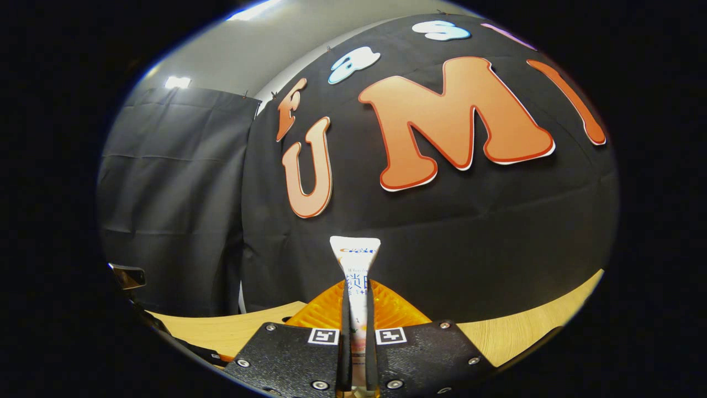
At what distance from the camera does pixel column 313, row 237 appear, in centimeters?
49.7 cm
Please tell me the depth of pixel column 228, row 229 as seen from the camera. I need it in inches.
24.5 in
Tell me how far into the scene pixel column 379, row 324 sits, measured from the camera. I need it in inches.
3.0 in
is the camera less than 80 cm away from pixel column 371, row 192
yes
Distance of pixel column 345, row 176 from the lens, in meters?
0.414 m
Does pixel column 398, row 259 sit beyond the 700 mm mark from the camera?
no
